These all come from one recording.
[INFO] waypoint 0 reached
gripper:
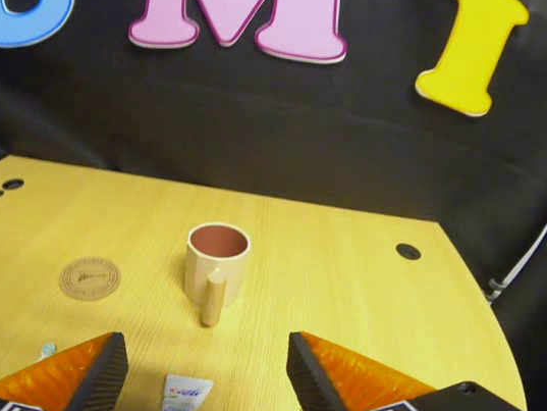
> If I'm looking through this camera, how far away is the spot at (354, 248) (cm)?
58.8 centimeters from the camera.
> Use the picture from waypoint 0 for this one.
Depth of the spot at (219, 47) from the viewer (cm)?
I'd say 47.0 centimeters.
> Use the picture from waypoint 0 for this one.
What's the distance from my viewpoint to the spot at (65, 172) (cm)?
Close to 66.0 centimeters.
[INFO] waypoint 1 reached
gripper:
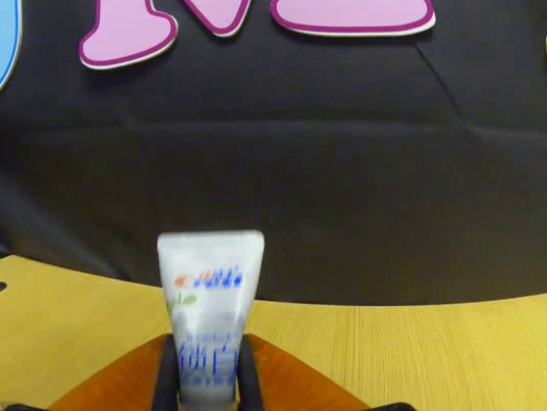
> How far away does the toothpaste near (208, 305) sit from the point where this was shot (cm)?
Estimated at 11.9 centimeters.
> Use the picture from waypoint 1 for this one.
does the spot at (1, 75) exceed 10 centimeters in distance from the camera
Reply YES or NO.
YES.
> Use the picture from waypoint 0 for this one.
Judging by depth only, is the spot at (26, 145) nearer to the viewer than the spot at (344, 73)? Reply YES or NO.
NO.
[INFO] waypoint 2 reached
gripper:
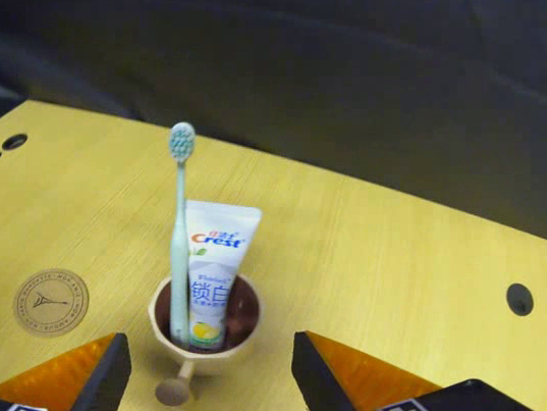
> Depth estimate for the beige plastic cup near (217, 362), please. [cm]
Close to 19.7 centimeters.
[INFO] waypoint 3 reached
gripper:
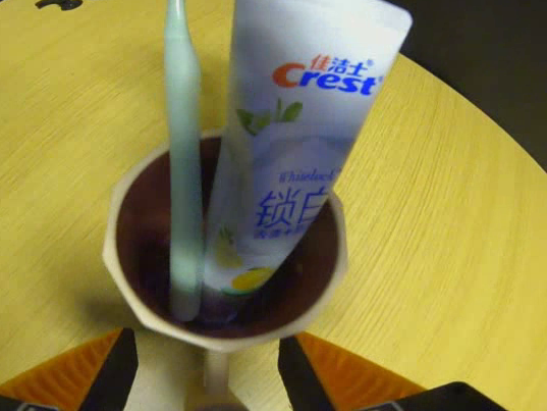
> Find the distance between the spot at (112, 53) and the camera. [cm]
The spot at (112, 53) sits about 24.4 centimeters away.
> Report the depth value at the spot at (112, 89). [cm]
Close to 22.9 centimeters.
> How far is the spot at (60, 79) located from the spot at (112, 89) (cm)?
Roughly 5.6 centimeters in a straight line.
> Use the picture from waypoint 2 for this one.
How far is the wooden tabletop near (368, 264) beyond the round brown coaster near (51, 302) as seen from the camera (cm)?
Close to 8.8 centimeters.
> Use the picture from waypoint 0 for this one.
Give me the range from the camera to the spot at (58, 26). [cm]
40.3 centimeters from the camera.
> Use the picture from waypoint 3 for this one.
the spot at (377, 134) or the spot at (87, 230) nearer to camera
Should be the spot at (87, 230).
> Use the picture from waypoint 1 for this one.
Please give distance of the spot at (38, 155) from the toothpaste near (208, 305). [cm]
They're about 40.2 centimeters apart.
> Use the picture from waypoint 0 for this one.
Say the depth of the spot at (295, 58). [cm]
I'd estimate 48.8 centimeters.
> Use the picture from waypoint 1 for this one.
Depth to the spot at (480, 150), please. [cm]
It's about 27.0 centimeters away.
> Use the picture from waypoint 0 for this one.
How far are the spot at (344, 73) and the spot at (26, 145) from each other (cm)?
About 71.9 centimeters, straight-line.
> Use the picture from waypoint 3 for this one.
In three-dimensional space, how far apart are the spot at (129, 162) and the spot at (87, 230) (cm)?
I get 6.2 centimeters.
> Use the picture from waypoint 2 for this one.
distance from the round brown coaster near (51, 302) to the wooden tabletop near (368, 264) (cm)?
roughly 35.3 centimeters
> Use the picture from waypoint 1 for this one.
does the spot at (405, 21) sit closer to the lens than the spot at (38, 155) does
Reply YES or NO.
YES.
